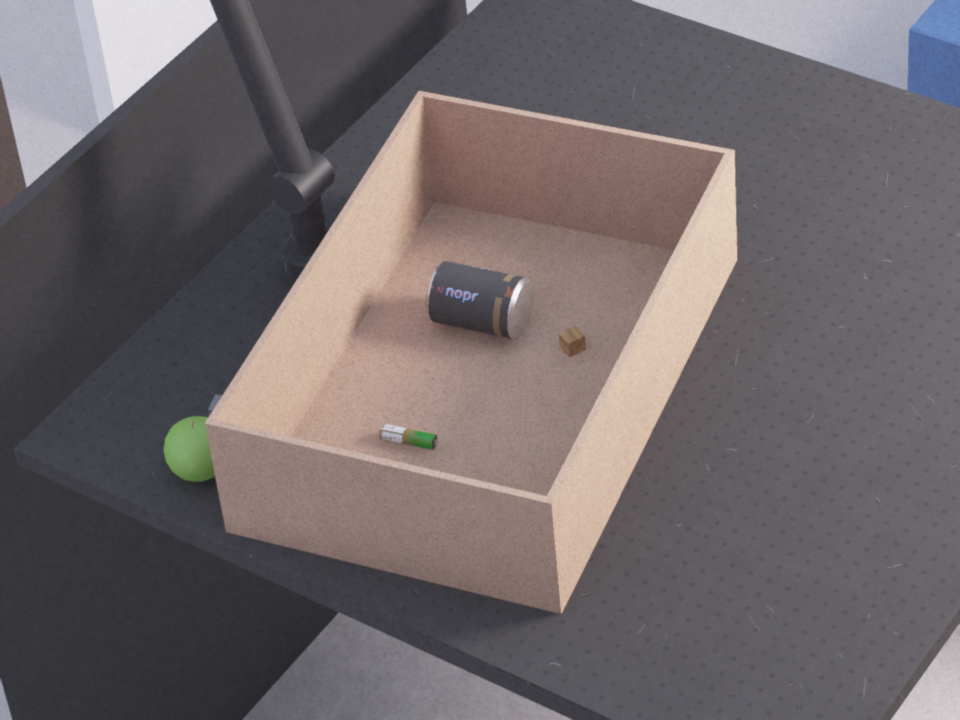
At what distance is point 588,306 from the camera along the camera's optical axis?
356.2 centimetres

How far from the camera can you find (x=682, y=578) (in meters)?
3.236

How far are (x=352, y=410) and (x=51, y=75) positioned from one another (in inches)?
89.03

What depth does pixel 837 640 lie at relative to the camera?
3154mm

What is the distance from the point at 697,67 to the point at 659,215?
36.3 centimetres

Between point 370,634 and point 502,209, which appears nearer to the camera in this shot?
point 502,209

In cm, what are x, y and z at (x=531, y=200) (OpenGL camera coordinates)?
(6.3, 19.5, -365.9)

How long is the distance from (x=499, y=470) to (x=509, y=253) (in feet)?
1.216

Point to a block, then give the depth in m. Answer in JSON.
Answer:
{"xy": [572, 341], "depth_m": 3.486}

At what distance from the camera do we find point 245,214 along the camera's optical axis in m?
3.918

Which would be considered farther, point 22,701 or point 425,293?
point 22,701

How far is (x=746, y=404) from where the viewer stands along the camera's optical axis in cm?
342.4

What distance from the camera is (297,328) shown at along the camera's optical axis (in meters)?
3.391

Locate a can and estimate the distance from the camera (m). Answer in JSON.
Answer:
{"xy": [479, 299], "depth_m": 3.491}

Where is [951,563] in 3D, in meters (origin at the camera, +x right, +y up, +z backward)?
(0.507, -0.219, -3.221)

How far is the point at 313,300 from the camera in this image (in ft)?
11.216

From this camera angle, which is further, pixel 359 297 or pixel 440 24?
pixel 440 24

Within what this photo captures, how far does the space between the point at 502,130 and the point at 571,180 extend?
10.3cm

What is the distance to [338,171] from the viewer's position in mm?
3788
